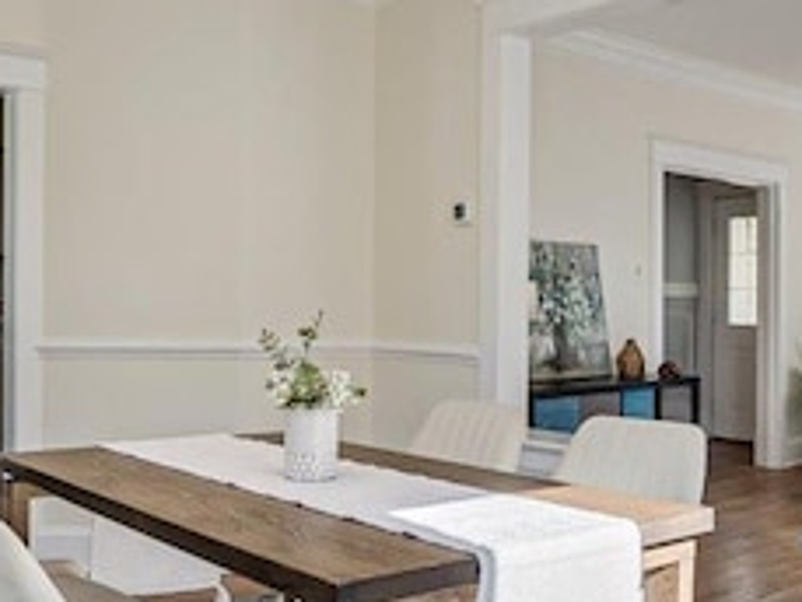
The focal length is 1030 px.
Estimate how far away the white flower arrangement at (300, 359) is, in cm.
241.0
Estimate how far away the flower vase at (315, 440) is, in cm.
241.4
